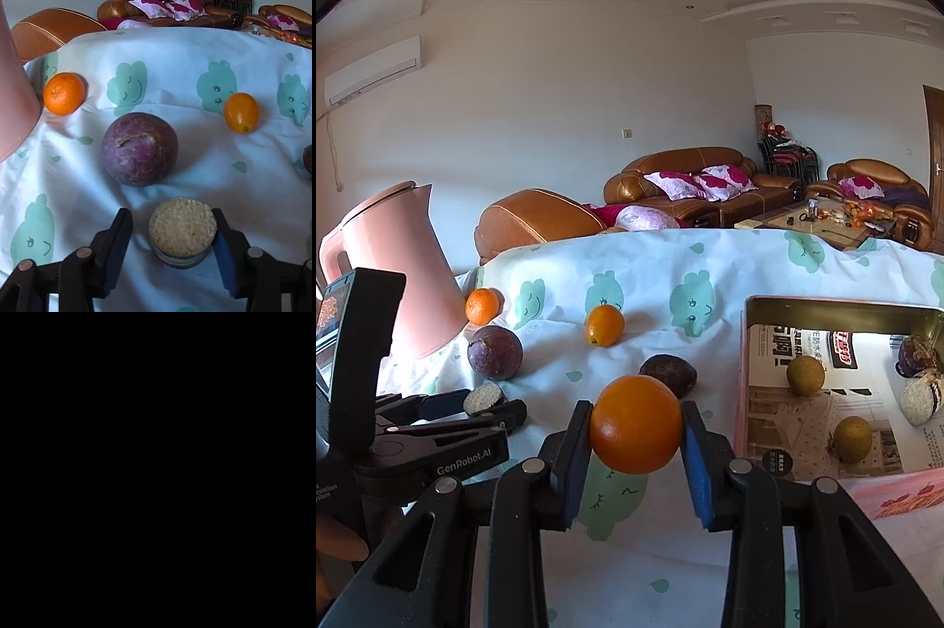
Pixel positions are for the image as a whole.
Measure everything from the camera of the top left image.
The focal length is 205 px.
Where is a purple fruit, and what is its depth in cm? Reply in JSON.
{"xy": [139, 149], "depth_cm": 11.1}
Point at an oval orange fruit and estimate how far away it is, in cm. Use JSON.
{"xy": [241, 112], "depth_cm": 16.5}
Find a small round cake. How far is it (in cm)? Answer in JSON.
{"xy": [182, 231], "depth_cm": 10.0}
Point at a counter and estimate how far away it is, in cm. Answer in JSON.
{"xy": [195, 45], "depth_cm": 19.5}
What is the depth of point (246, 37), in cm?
20.3
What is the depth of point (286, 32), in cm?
157.8
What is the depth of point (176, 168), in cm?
15.2
